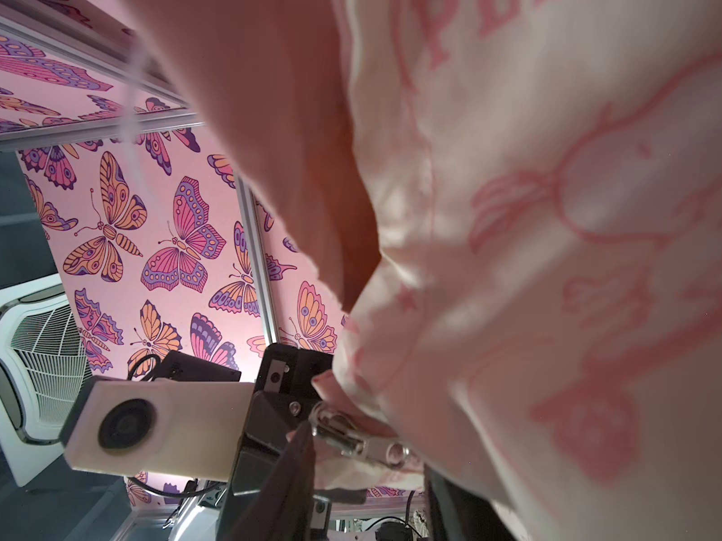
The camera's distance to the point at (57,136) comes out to 69.5 centimeters.
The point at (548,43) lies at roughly 4.3 centimeters from the camera.
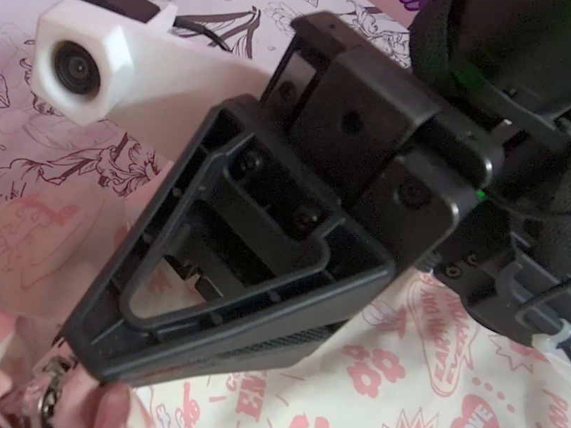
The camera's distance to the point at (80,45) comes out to 15.1 centimeters.
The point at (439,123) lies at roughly 13.4 centimeters from the camera.
